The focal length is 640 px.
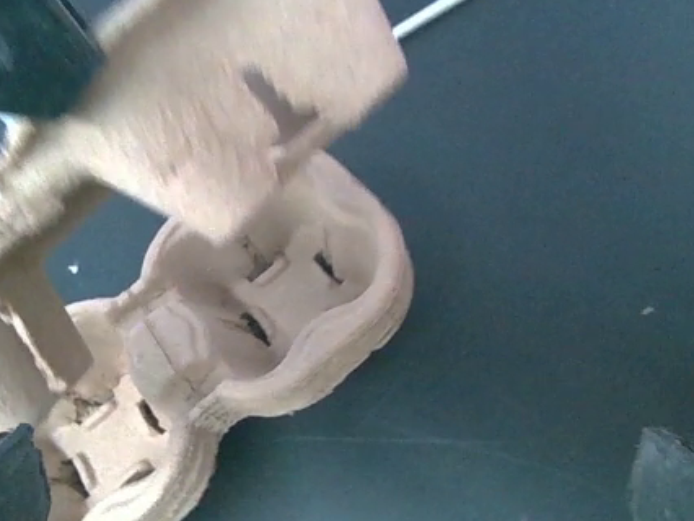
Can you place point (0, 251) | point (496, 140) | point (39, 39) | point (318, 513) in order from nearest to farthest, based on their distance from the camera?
point (39, 39), point (0, 251), point (318, 513), point (496, 140)

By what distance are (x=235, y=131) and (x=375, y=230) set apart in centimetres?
13.5

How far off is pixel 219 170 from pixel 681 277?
23.7 centimetres

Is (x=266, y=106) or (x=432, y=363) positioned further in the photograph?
(x=432, y=363)

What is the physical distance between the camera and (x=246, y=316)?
308mm

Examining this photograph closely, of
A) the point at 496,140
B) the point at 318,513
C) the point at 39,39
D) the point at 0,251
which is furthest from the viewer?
the point at 496,140

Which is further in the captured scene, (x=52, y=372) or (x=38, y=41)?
(x=52, y=372)

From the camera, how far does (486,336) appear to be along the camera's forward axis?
0.988ft

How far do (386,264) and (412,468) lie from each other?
9.6 centimetres

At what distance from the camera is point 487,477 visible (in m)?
0.274

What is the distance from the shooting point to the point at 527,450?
27.5cm

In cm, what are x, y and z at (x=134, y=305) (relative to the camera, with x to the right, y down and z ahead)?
(-9.5, 2.0, 28.1)

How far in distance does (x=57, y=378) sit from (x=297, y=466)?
17.2cm

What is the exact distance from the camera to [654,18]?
13.85 inches

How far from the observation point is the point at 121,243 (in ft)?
1.279

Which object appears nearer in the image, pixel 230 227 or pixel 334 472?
pixel 230 227

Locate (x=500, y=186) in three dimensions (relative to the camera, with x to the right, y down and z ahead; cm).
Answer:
(7.9, -3.9, 33.3)

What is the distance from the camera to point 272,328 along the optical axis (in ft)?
0.975

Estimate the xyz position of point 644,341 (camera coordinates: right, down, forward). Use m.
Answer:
(0.128, 0.035, 0.281)

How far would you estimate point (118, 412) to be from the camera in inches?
11.95

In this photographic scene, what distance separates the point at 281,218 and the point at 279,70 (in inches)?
6.63

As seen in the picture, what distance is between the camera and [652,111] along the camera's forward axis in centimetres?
32.8

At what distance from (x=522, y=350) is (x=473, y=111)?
0.141 metres
